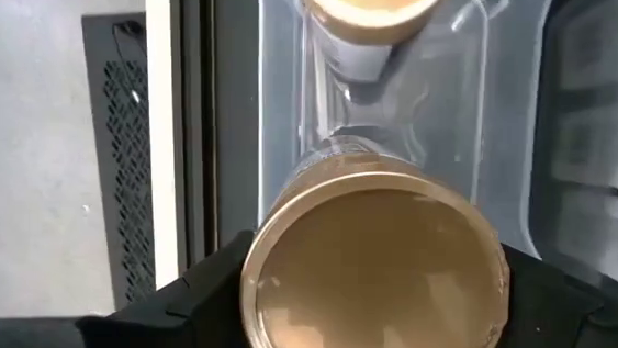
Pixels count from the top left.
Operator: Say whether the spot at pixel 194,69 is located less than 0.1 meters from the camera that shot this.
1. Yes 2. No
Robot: 2. No
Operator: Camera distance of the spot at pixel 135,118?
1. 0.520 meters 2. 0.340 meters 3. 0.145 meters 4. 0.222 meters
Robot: 1. 0.520 meters
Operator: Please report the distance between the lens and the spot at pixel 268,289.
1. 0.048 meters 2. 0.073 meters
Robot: 2. 0.073 meters
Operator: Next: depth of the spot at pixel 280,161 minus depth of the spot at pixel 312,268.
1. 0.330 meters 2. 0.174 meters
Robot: 2. 0.174 meters
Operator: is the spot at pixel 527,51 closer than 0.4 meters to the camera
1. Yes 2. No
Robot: 1. Yes
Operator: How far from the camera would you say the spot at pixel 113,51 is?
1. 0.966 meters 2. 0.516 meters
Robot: 2. 0.516 meters
